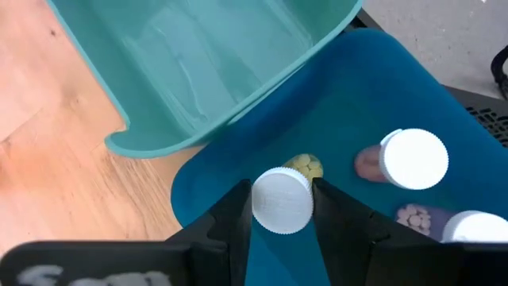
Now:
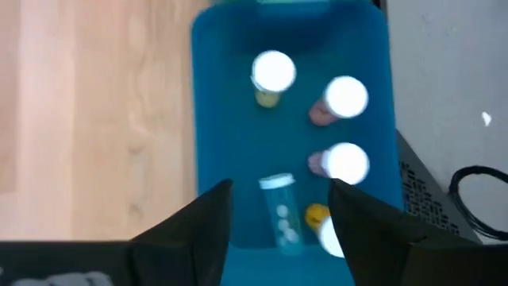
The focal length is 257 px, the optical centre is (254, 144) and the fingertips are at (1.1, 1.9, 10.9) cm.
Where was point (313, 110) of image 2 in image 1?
[358, 163]
